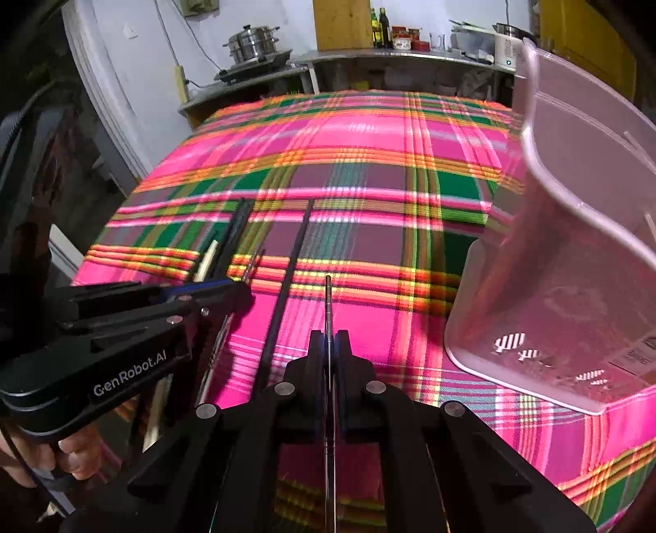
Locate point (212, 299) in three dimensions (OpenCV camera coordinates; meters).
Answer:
(-0.060, 0.013, 0.125)

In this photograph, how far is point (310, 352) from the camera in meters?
0.10

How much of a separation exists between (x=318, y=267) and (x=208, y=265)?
0.296 feet

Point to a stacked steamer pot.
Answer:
(252, 45)

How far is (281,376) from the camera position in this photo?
13.0 centimetres

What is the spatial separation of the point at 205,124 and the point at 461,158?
545mm

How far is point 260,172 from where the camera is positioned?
248mm

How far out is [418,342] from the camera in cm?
12.7

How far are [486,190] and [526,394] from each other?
0.17 meters

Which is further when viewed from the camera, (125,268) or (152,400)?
(125,268)

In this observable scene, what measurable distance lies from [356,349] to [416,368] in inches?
1.34

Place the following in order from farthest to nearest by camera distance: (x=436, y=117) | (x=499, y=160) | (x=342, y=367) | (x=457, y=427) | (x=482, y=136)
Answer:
(x=436, y=117) > (x=482, y=136) > (x=499, y=160) > (x=342, y=367) > (x=457, y=427)

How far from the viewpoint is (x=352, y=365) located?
0.09 meters

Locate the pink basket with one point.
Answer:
(574, 246)

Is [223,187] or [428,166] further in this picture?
[223,187]

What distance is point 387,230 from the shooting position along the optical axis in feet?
0.57

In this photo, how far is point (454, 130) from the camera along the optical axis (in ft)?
0.83

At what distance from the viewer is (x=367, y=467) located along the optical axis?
0.310 feet

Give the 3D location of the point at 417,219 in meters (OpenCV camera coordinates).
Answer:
(0.068, -0.041, 0.176)
